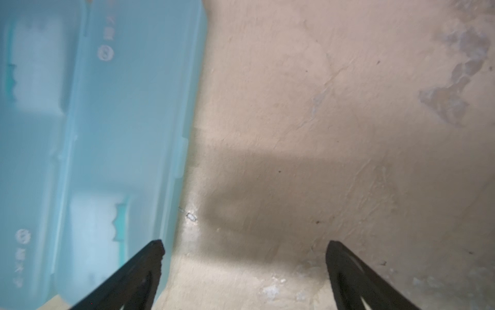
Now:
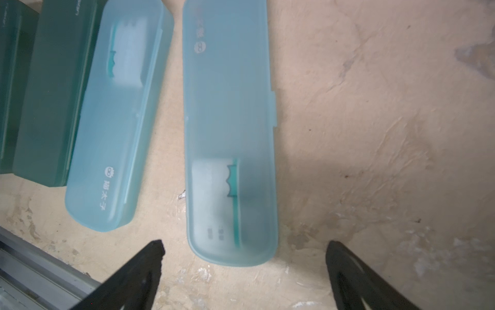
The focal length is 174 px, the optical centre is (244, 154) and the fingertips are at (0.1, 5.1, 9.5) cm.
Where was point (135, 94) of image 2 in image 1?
[54, 126]
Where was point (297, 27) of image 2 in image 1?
[263, 50]
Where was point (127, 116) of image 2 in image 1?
[45, 157]
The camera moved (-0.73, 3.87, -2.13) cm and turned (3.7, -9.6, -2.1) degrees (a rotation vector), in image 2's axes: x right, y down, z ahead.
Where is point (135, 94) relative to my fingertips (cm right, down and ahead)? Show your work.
Match in image 1: (54, 126)
Lens distortion: small, but non-square pixels can throw off triangulation
Depth ≈ 16.1 cm
Right of the camera ≈ -10.1 cm
Down from the camera ≈ -5.1 cm
From the fingertips = (right, down, depth) - fingertips = (-10.1, -5.1, 16.1) - (0.1, 5.1, 9.5) = (-10.2, -10.2, 6.6) cm
If I closed now, would that point be between the fingertips? no
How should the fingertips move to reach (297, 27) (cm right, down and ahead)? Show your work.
Match in image 1: (263, 50)
Lens distortion: small, but non-square pixels can throw off triangulation
Depth ≈ 14.5 cm
Right of the camera ≈ 4.4 cm
Down from the camera ≈ -9.8 cm
From the fingertips = (right, down, depth) - fingertips = (4.4, -9.8, 14.5) - (0.1, 5.1, 9.5) = (4.3, -14.9, 5.0) cm
If I closed now, would that point be between the fingertips? no
